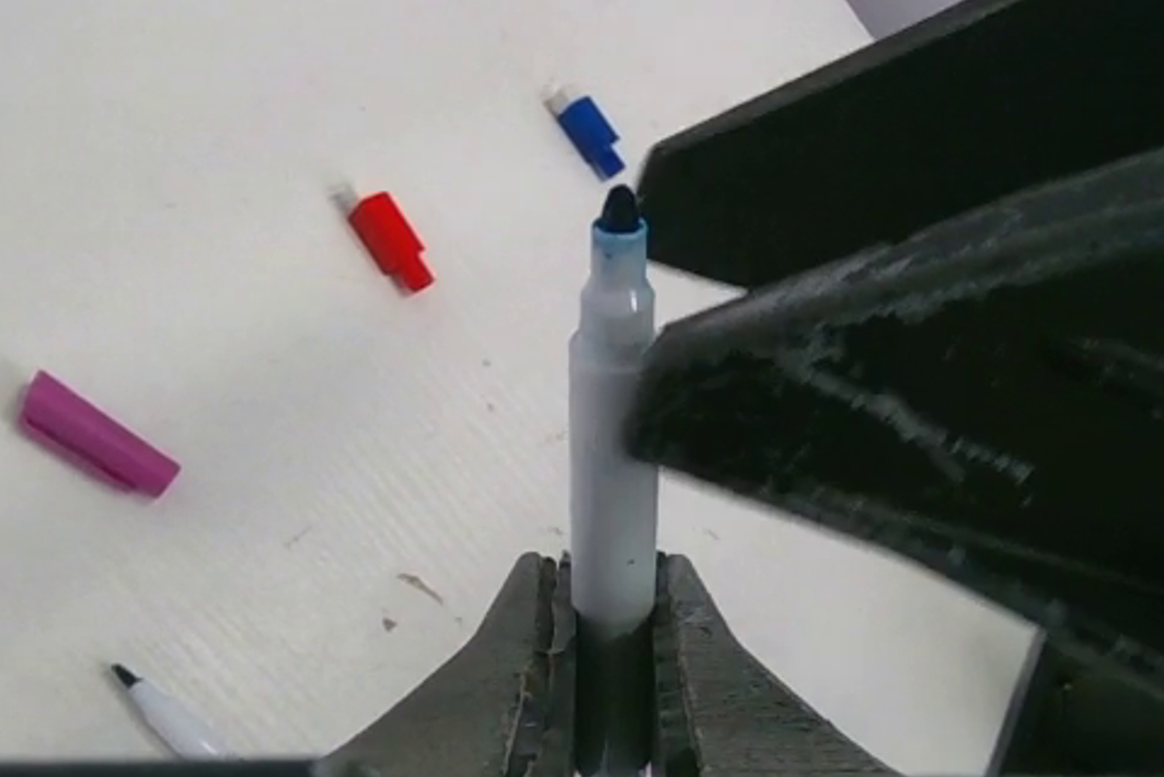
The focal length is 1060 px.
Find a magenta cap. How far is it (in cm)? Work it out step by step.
Pixel: (78, 432)
Edges: (25, 394), (162, 489)
Span in the image = √((162 - 25)² + (489 - 394)²) = 167 px
True span ≈ 4.0 cm
Depth = focal length × true span / span in the image = 1060 × 4.0 / 167 = 25.4 cm
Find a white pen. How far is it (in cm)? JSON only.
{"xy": [177, 727], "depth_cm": 26.1}
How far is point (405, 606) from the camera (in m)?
0.31
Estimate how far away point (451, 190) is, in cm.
38.3
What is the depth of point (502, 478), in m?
0.35
